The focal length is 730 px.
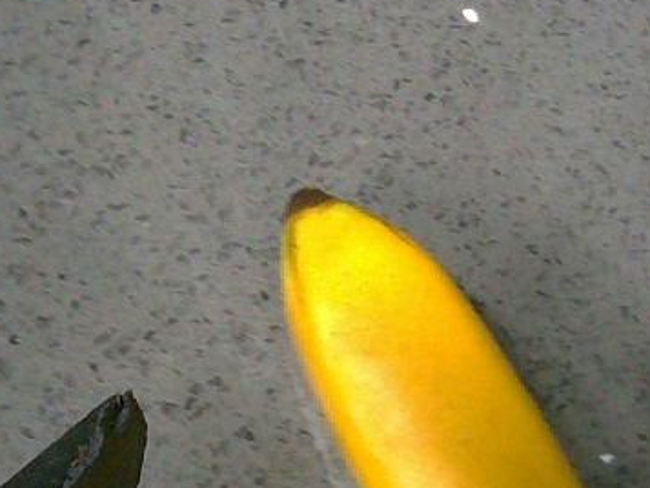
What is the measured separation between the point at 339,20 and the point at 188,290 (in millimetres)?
82

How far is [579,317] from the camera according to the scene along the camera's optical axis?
160 mm

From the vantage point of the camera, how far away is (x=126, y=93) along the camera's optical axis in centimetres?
17.7

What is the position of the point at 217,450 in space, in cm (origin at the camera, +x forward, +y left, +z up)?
(14.6, 2.1, -4.1)

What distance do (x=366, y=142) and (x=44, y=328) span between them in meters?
0.08

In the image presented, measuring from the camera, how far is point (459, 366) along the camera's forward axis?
12.0cm

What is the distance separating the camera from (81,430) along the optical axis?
0.09 meters

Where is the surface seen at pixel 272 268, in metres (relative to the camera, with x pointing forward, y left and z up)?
(0.161, 0.012, -0.005)

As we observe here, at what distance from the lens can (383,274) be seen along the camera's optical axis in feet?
0.42

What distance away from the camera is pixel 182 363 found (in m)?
0.15

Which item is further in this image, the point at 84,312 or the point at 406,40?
the point at 406,40

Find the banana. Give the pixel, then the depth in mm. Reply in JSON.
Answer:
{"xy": [446, 436], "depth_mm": 114}

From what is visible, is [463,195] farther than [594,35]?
No

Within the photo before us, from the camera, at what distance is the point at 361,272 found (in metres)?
0.13

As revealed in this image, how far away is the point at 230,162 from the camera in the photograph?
0.17 meters

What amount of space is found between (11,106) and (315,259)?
0.09m

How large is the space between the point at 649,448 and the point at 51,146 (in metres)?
0.15

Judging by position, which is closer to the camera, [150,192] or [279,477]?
[279,477]
